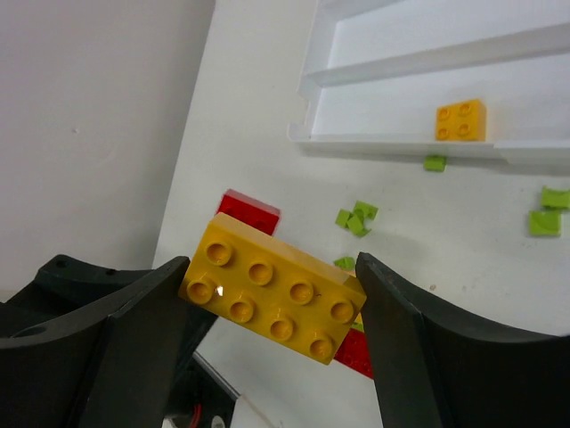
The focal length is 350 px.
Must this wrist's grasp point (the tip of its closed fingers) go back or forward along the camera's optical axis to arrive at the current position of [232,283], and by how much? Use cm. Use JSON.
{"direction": "back", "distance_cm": 2.4}

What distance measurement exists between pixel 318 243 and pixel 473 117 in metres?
0.191

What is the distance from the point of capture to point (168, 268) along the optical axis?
12.7 cm

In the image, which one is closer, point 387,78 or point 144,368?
point 144,368

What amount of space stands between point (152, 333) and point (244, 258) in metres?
0.038

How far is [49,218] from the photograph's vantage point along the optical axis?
2.012 feet

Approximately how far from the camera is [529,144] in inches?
8.40

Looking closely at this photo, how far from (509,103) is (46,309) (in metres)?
0.343

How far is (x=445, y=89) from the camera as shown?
299mm

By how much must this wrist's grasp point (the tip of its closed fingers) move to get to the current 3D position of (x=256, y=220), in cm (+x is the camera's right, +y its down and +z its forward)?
(-1.0, -1.7, 3.2)

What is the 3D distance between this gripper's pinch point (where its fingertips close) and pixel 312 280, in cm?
2.9

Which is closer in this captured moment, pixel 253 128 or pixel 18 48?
pixel 253 128

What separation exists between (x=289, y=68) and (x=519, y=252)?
349 millimetres

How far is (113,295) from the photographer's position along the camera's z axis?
101 mm

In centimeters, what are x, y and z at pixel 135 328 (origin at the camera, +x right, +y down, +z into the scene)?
(-4.0, 3.0, 9.4)

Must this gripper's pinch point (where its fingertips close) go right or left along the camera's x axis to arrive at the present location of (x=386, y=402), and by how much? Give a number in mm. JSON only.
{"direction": "right", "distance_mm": 36}

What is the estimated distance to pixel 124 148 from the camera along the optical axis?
2.205 ft

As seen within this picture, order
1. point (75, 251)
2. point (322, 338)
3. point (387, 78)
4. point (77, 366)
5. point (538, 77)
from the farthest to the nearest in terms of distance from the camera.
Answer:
point (75, 251) > point (387, 78) > point (538, 77) > point (322, 338) > point (77, 366)

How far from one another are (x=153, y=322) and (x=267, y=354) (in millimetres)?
333

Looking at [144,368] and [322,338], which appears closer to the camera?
[144,368]

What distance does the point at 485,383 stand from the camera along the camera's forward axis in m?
0.055

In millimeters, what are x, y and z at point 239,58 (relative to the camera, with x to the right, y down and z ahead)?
(-76, -254, 564)

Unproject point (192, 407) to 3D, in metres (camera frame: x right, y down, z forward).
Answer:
(-0.127, 0.258, 0.473)

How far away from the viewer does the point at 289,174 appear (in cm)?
43.1

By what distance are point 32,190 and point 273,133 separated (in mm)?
435

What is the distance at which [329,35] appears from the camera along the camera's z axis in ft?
1.327

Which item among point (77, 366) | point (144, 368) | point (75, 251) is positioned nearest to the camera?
point (77, 366)
